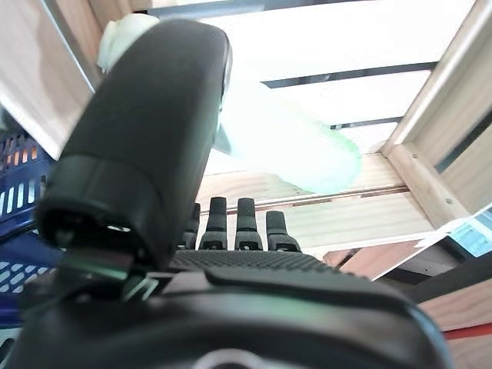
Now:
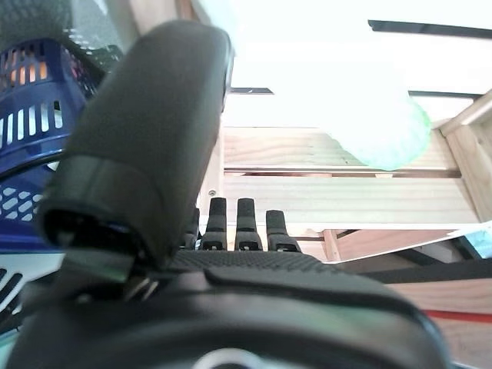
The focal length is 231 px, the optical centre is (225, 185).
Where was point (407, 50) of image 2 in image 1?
[318, 94]
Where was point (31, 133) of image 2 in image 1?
[18, 206]
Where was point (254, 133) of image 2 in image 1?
[216, 178]
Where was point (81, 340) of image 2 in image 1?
on the gripper
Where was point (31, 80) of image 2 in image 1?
[24, 161]
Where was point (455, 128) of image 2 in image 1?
[391, 149]
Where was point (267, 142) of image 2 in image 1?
[228, 184]
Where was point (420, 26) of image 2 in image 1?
[320, 75]
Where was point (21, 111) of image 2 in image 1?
[11, 188]
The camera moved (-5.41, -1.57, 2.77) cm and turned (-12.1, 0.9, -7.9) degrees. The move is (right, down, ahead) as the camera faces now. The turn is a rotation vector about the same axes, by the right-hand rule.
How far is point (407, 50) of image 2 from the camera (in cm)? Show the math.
Same point in image 1: (318, 94)
Lens distortion: small
Corrected for the turn = (318, 94) rotated by (12.1, -0.9, 7.9) degrees = (340, 48)
Shift in x = 340 - 407 = -67 px
Pixels from centre = 340 - 225 = 115 px
Depth = (focal length * move right - pixels from centre * move ahead) / shift = (231 * (-5.41) - 115 * 2.77) / (-67) = (-1249.71 - 318.55) / (-67) = -1568.26 / (-67) = 23.4 cm
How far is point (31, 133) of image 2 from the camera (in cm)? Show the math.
Same point in image 1: (18, 206)
Lens distortion: small
Corrected for the turn = (18, 206) rotated by (12.1, -0.9, 7.9) degrees = (10, 127)
Shift in x = 10 - 31 = -21 px
Pixels from centre = 10 - 225 = -215 px
Depth = (focal length * move right - pixels from centre * move ahead) / shift = (231 * (-5.41) - (-215) * 2.77) / (-21) = (-1249.71 - (-595.55)) / (-21) = -654.16 / (-21) = 31.2 cm
